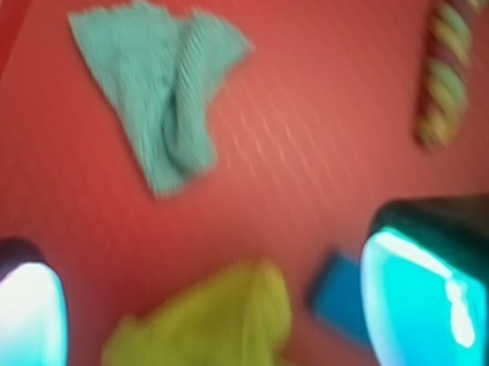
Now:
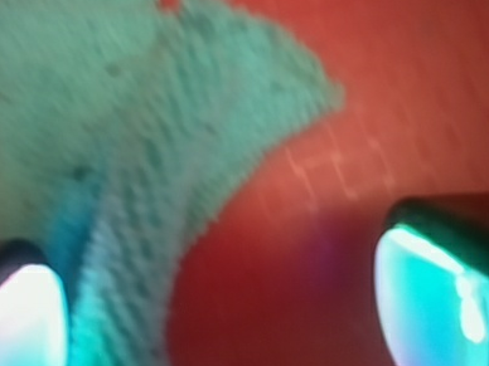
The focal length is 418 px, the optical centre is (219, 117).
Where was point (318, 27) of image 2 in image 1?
[240, 17]
